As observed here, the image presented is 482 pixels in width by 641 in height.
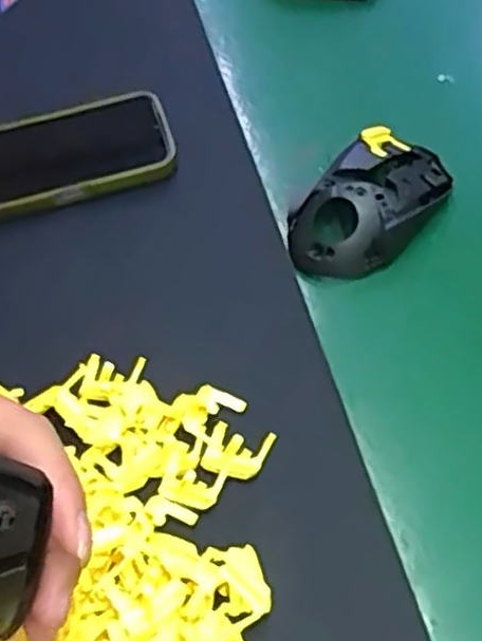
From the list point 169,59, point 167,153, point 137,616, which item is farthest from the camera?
point 169,59

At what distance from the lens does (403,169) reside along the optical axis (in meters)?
0.453

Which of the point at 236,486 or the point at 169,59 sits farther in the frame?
the point at 169,59

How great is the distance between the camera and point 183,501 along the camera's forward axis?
350 mm

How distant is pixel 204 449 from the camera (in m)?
0.367

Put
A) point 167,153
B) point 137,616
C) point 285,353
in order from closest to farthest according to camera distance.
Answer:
point 137,616 < point 285,353 < point 167,153

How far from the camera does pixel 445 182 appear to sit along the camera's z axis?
0.470 m

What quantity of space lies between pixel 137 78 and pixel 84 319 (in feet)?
0.606

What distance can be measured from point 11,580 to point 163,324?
249mm

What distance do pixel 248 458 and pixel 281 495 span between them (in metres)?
0.023

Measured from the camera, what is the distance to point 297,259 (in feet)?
1.461

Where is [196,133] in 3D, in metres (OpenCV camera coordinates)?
(-0.029, -0.120, 0.500)

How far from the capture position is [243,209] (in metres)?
0.471

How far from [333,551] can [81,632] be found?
11.3 cm

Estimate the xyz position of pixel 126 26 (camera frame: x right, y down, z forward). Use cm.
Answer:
(-8.6, -22.0, 58.6)

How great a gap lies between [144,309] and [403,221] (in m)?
0.163

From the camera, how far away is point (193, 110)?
1.680 feet

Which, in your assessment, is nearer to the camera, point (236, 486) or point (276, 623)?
point (276, 623)

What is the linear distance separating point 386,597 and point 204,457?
0.104m

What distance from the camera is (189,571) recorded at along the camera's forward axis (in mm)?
315

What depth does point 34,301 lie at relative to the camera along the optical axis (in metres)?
0.486

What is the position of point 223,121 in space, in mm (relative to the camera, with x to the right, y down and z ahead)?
(-11, -129, 504)

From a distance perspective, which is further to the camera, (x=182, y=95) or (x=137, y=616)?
(x=182, y=95)
